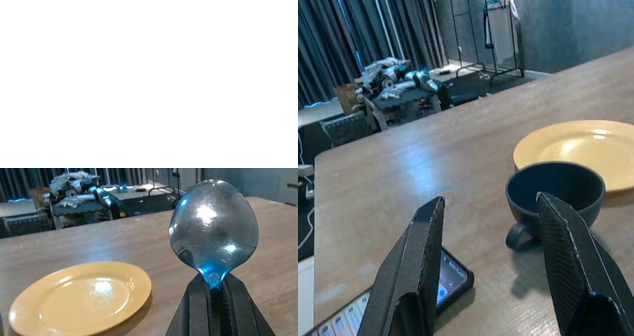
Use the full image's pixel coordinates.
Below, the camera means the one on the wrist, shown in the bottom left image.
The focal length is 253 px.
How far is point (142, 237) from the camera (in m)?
0.682
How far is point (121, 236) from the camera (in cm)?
69.4
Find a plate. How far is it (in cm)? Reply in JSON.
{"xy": [79, 299], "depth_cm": 40.9}
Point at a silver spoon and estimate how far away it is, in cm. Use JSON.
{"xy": [214, 228], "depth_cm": 11.0}
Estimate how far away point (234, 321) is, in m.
0.075
